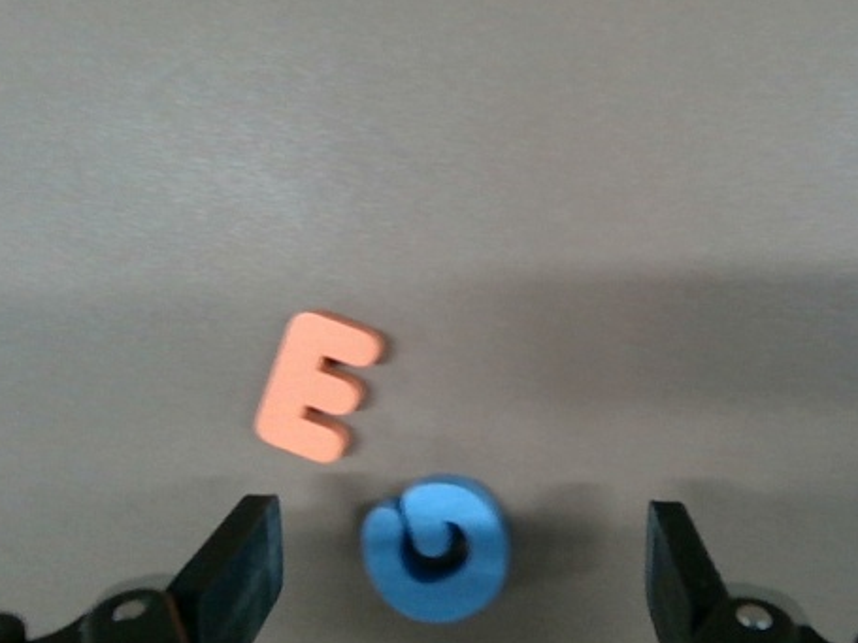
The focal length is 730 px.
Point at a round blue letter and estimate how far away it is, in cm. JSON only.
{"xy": [438, 551], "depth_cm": 16.4}
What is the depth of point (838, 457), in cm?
17.0
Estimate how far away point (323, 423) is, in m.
0.17
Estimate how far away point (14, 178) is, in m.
0.17
